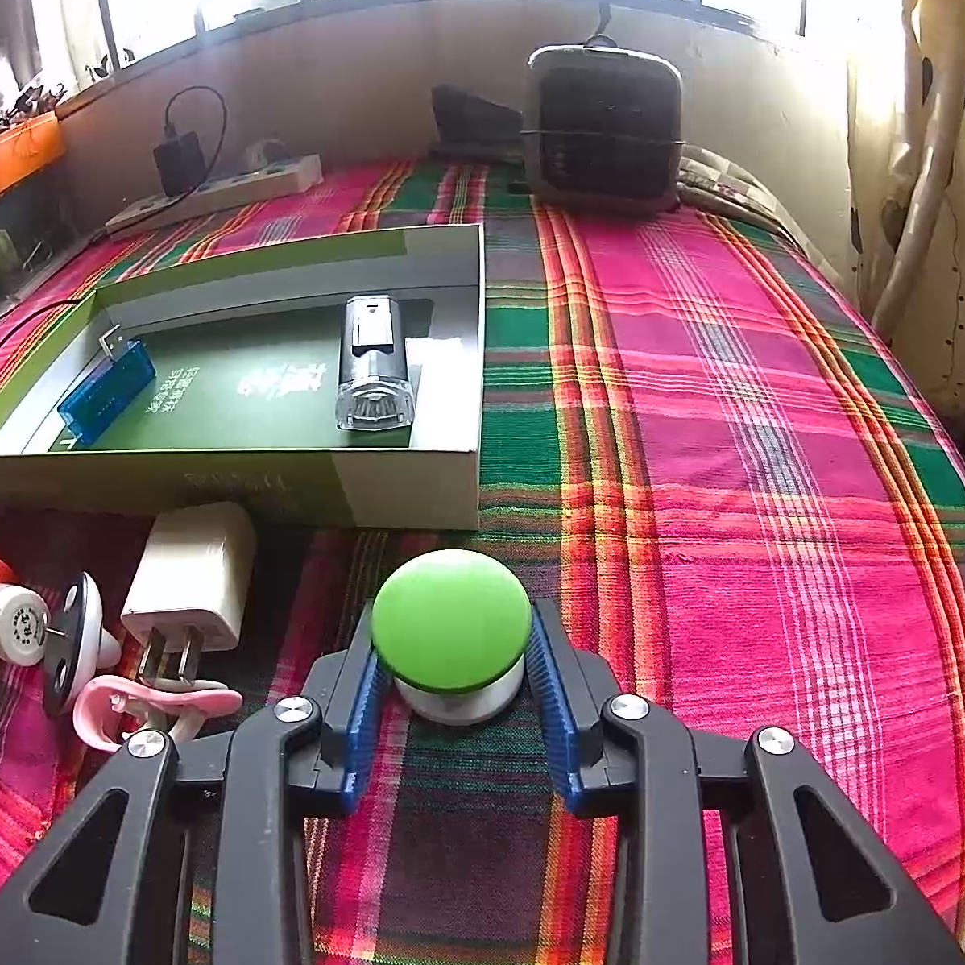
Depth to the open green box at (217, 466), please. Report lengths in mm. 132 mm from the camera.
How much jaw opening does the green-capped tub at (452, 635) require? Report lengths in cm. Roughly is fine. 3 cm
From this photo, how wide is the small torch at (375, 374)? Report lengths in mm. 25 mm
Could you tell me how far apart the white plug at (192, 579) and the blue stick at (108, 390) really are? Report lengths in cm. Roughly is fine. Just about 14 cm.
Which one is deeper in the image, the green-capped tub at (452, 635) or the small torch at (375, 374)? The small torch is further.
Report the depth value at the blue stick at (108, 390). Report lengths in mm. The depth is 190 mm.
